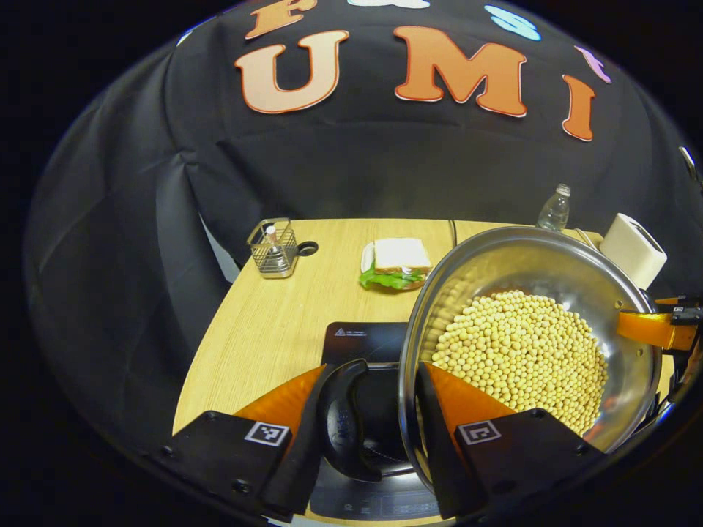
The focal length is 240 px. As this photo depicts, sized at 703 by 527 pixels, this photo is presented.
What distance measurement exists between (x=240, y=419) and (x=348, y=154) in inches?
22.50

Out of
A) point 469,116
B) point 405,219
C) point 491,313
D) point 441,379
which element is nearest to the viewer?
point 441,379

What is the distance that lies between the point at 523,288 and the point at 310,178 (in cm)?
54.9

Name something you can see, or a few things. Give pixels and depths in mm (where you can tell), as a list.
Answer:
- induction cooktop (364,340)
- pot (526,293): 173 mm

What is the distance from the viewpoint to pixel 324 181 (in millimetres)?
562

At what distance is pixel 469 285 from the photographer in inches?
6.69

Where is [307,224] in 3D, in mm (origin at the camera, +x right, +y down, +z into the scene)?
(-118, -119, 607)

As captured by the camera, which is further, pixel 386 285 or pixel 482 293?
pixel 386 285

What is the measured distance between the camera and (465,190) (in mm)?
518

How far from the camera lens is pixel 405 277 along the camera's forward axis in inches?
14.93

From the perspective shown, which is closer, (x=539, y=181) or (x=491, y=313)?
(x=491, y=313)

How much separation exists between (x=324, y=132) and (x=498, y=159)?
434 mm

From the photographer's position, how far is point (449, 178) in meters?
0.504

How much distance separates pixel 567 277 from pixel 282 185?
25.17 inches

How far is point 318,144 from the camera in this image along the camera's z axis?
48.9cm

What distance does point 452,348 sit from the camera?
14.2cm

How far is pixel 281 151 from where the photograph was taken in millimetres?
509

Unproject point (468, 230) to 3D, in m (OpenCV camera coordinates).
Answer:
(0.291, -0.096, 0.522)
